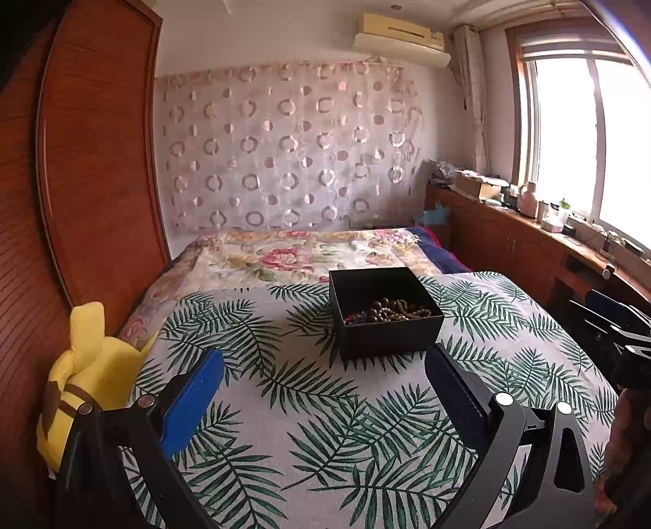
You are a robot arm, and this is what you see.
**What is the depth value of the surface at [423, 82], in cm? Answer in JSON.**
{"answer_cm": 163.3}

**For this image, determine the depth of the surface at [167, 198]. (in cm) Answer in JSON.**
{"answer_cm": 183.1}

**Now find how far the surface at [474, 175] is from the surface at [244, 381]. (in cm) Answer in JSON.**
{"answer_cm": 194.1}

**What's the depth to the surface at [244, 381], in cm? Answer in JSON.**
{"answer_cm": 25.9}

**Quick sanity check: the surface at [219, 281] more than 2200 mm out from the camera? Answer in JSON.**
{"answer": false}

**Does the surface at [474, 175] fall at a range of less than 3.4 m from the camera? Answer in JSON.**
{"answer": true}

